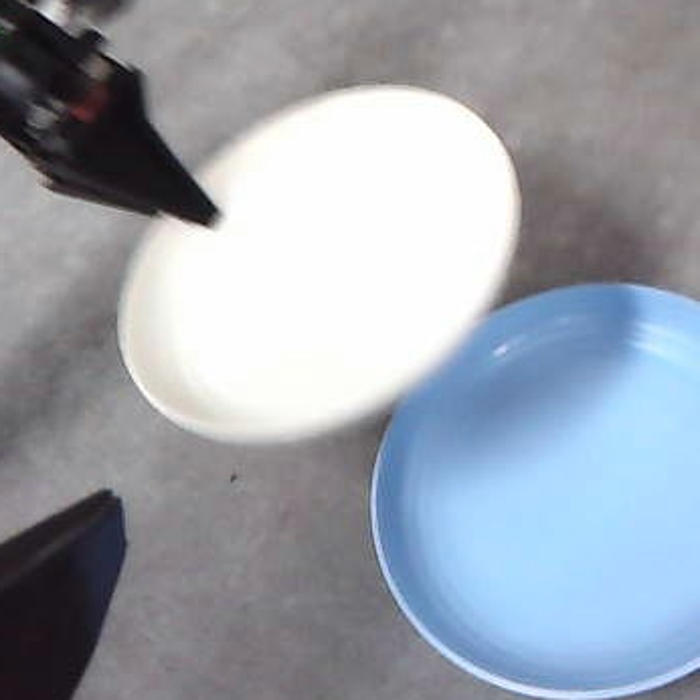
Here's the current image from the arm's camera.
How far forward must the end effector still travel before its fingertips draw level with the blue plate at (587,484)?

0.256 metres.

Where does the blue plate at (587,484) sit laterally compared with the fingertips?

Right 0.060 metres.

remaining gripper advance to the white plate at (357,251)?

0.316 metres.

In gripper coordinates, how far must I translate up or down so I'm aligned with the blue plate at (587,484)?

Down 0.160 metres.

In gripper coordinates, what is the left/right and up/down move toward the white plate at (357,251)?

Left 0.049 metres; down 0.067 metres.

